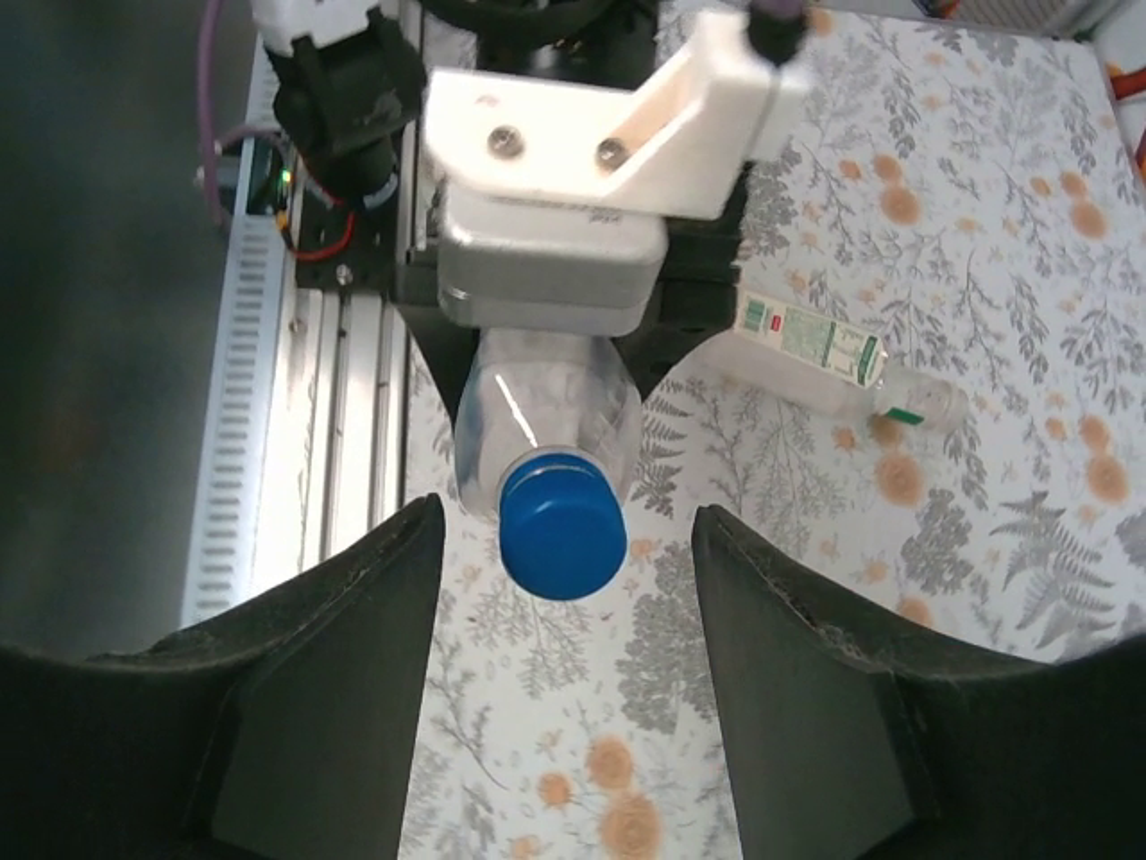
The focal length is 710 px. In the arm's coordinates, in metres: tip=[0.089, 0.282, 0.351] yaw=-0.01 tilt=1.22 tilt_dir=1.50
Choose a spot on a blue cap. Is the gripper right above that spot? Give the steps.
Blue cap: pixel (559, 522)
Where the gripper would land: (558, 529)
Offset right in the picture: about 0.000 m
Offset up in the picture: about 0.002 m
Picture right, in the arm's axes = (cos(yaw), sin(yaw)) = (cos(-0.01), sin(-0.01)) = (1.000, -0.010)
Picture up, in the arm's axes = (-sin(yaw), cos(yaw)) = (0.010, 1.000)
Move = offset right * picture right + offset up * picture up = 0.000 * (1.000, -0.010) + 0.002 * (0.010, 1.000) = (0.000, 0.002) m
Goal = tip + move = (0.089, 0.282) + (0.000, 0.002) = (0.089, 0.284) m
Distance to move = sqrt(0.000^2 + 0.002^2) = 0.002 m
Lined up (within 0.02 m)? 0.002 < 0.02, so yes
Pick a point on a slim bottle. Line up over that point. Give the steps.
Slim bottle: pixel (815, 341)
Where the gripper would land: (558, 529)
Offset right in the picture: about 0.224 m
Offset up in the picture: about 0.199 m
Picture right, in the arm's axes = (cos(yaw), sin(yaw)) = (cos(-0.01), sin(-0.01)) = (1.000, -0.010)
Picture up, in the arm's axes = (-sin(yaw), cos(yaw)) = (0.010, 1.000)
Move = offset right * picture right + offset up * picture up = 0.224 * (1.000, -0.010) + 0.199 * (0.010, 1.000) = (0.226, 0.197) m
Goal = tip + move = (0.089, 0.282) + (0.226, 0.197) = (0.315, 0.479) m
Distance to move = sqrt(0.226^2 + 0.197^2) = 0.300 m
Already lined up (within 0.02 m)? 0.300 >= 0.02, so no
